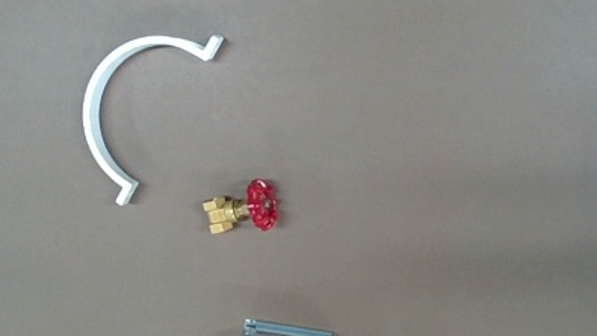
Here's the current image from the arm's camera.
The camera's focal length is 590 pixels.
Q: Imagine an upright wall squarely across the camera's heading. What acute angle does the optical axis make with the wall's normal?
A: 83°
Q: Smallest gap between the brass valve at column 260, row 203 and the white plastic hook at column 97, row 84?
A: 67 millimetres
